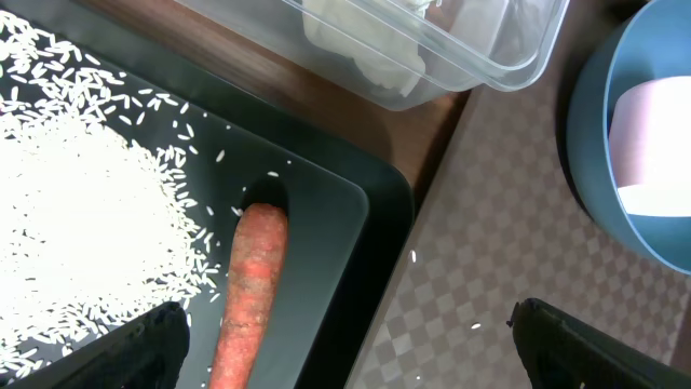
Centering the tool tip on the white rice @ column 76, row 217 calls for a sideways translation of 13.3 cm to the left.
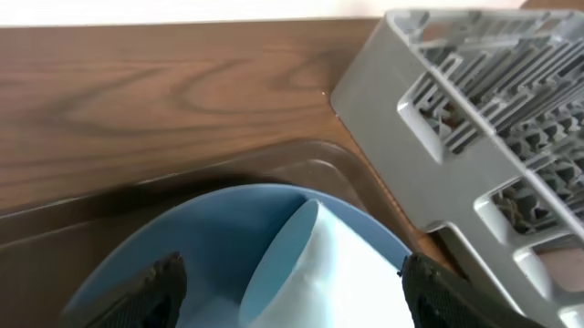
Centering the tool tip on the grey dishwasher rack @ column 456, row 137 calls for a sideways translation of 12.0 cm to the right.
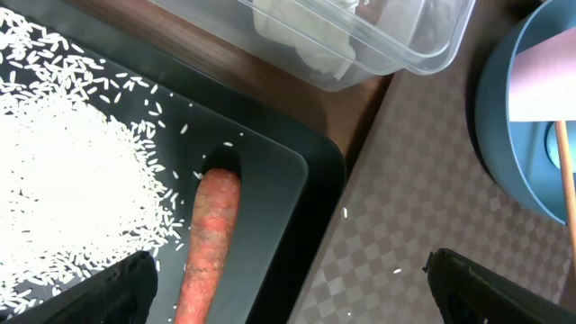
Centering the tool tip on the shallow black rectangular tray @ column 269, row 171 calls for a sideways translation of 1.4 cm to the left.
